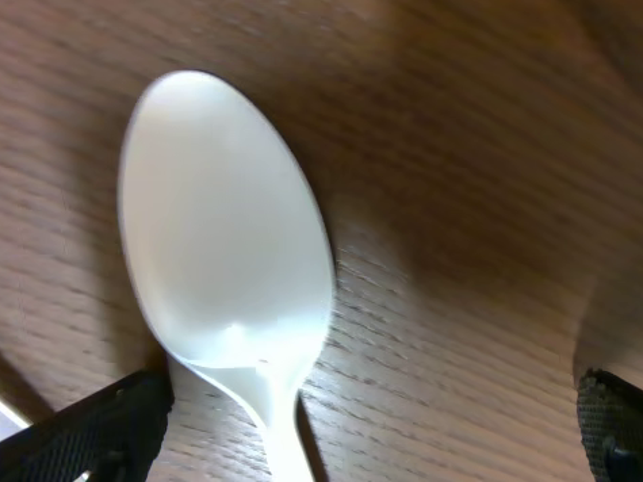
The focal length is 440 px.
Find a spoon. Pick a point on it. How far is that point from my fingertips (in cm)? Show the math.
Where the fingertips would meet: pixel (362, 394), depth: about 9.5 cm
Spoon: pixel (226, 251), depth: about 8.0 cm
Ahead = object depth - fingertip depth = 8.0 - 9.5 = -1.5 cm
Right of the fingertips: about -2.5 cm
Down from the fingertips: about -3.2 cm
Distance = sqrt(ahead^2 + right^2 + down^2) = sqrt((-1.5)^2 + (-2.5)^2 + (-3.2)^2) = 4.3 cm
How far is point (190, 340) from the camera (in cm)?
8.7
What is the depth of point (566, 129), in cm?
8.1
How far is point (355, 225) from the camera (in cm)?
8.5
